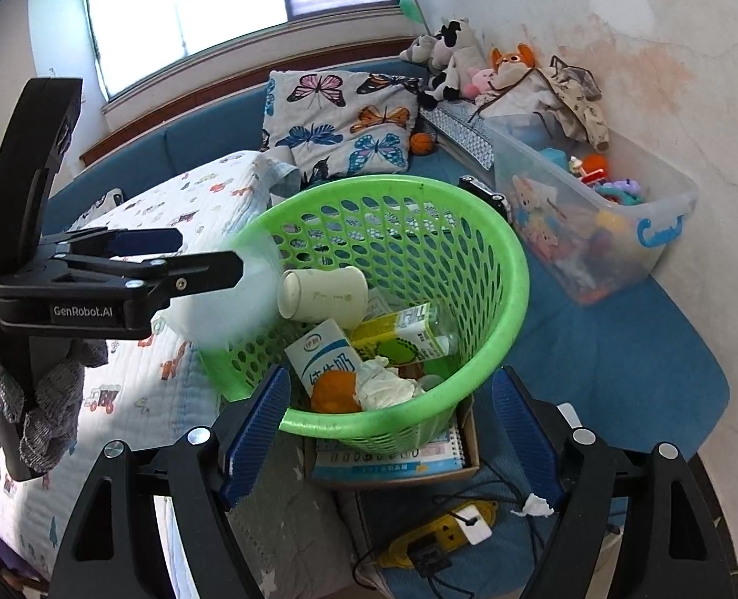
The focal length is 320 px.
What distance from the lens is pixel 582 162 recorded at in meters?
0.572

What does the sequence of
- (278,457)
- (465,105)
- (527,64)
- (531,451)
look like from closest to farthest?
(531,451) < (278,457) < (527,64) < (465,105)

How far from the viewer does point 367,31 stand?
4.698 feet

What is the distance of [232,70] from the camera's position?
1.433m

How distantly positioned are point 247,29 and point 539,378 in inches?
87.34

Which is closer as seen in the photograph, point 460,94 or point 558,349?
point 558,349

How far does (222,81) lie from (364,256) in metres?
1.460

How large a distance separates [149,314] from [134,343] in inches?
8.38

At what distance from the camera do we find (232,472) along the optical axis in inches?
2.73

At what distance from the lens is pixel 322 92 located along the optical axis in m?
0.998

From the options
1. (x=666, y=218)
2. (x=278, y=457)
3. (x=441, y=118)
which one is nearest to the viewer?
(x=278, y=457)

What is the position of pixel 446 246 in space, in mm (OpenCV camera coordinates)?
(82, -56, 332)

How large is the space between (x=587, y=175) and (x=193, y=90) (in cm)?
185.6

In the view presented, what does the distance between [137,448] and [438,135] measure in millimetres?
1264

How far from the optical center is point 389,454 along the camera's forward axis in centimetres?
36.1

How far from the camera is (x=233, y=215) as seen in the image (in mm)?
369

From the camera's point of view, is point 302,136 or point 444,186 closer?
point 444,186

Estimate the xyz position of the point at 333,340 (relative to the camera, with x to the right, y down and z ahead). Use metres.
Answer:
(-0.035, 0.041, 0.322)

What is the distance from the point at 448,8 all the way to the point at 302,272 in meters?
1.401

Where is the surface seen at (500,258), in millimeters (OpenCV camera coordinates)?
(104, -32, 242)

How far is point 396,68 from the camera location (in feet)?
3.487

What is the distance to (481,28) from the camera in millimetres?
830

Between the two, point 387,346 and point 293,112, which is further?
point 293,112
